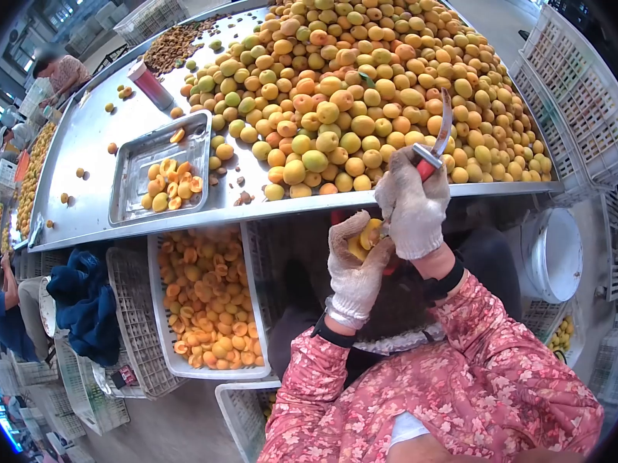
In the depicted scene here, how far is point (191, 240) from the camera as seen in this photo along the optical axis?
65.8 cm

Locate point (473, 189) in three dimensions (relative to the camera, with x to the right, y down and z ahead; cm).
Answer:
(33.0, -8.5, 38.8)

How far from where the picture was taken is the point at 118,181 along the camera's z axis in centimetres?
51.0

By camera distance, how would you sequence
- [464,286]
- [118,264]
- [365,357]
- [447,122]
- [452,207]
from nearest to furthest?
[447,122] → [464,286] → [365,357] → [118,264] → [452,207]

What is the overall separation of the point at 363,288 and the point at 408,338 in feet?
1.40

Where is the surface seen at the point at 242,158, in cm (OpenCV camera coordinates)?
(-16.0, -17.5, 53.7)

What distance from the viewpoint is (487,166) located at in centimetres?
41.5

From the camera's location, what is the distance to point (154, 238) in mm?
655

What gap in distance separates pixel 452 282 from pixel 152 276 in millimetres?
749

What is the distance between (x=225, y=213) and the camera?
0.42 m

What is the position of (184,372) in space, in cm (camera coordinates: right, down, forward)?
(-36.2, 41.1, 52.9)

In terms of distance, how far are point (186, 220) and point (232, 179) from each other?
5.52 inches

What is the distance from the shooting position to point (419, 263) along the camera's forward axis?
260mm

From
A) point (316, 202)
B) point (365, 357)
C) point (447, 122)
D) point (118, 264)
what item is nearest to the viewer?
point (447, 122)

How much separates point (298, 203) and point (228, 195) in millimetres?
181

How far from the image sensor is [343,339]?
0.31m

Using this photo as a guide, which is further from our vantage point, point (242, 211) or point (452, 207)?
point (452, 207)

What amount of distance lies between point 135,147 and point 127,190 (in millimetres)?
128

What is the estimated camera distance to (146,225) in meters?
0.44

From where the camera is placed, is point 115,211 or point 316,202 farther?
point 115,211

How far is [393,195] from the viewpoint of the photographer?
237mm

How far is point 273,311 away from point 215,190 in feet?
1.32
